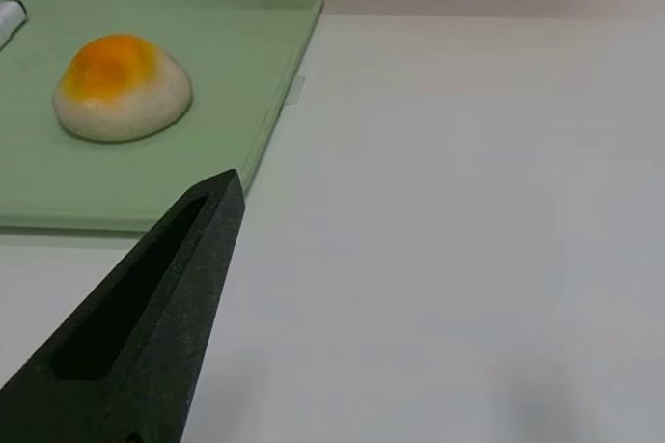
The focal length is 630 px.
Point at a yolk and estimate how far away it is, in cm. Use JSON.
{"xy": [114, 64], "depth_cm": 29.7}
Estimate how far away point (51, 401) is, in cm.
6.8
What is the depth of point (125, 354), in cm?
7.6
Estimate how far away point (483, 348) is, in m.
0.217
